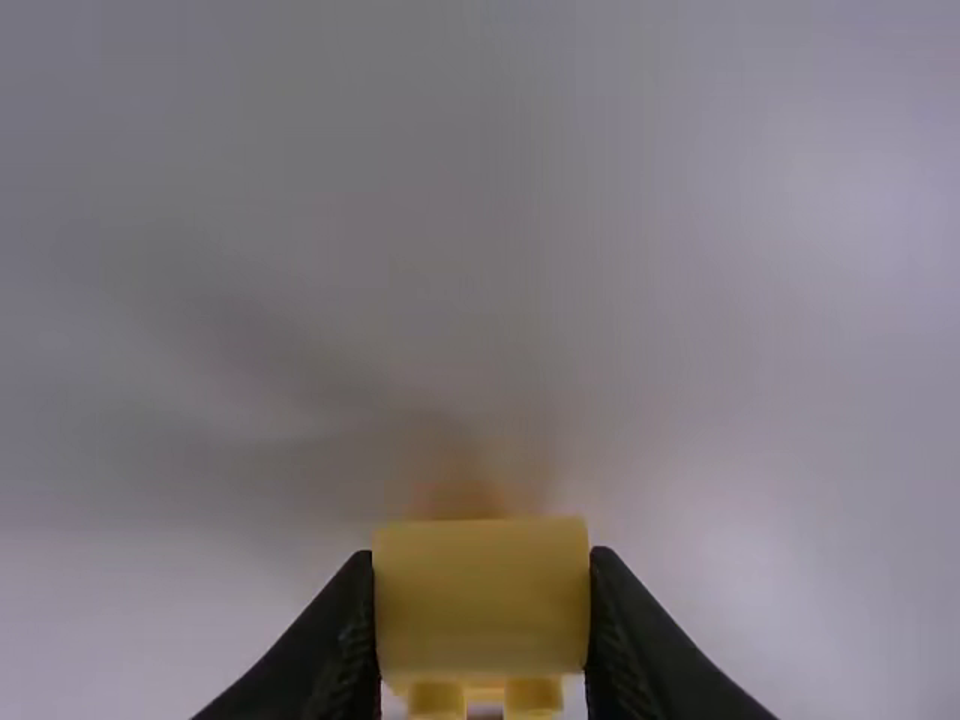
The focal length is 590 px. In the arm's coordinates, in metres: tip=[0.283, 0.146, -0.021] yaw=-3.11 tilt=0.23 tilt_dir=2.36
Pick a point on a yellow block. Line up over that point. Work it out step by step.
Yellow block: at (482, 599)
Spot straight below the gripper: (486, 582)
Error right in the picture ≈ -0.002 m
Error up in the picture ≈ 0.007 m (as if seen from straight overhead; perspective puts the point's pixel below the landing spot)
Picture right, in the arm's axes = (cos(yaw), sin(yaw)) = (cos(-3.11), sin(-3.11)) = (-1.000, -0.032)
Picture up, in the arm's axes = (-sin(yaw), cos(yaw)) = (0.032, -1.000)
Move = error right * picture right + error up * picture up = -0.002 * (-1.000, -0.032) + 0.007 * (0.032, -1.000) = (0.002, -0.007) m
Target = tip + move = (0.283, 0.146) + (0.002, -0.007) = (0.285, 0.139) m
Length of the move = sqrt(0.002^2 + (-0.007)^2) = 0.007 m
Lined up already (within 0.02 m)? 0.007 < 0.02, so yes
